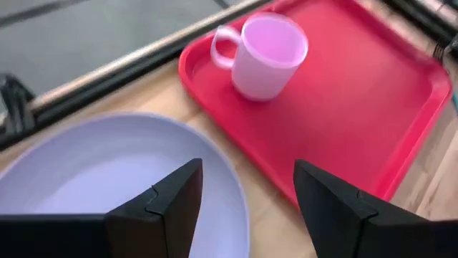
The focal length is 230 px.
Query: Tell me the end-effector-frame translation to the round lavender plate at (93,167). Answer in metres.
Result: Left 0.170 m; down 0.075 m; forward 0.140 m
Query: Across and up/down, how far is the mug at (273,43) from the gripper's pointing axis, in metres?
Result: Right 0.049 m; up 0.061 m
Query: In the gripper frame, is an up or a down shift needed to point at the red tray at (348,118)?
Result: Down
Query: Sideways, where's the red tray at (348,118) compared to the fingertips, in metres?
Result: Right 0.184 m
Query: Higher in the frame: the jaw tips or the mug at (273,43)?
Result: The mug at (273,43)
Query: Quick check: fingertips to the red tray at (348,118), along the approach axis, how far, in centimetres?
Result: Around 26.8 cm
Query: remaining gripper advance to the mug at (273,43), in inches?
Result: Around 9.9 in
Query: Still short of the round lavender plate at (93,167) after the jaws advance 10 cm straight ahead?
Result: Yes
